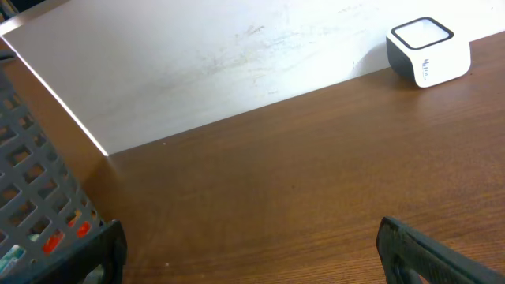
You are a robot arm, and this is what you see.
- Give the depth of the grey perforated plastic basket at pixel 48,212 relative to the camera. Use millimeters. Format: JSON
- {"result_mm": 260}
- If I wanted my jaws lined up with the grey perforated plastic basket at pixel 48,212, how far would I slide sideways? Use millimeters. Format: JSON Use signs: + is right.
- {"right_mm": -210}
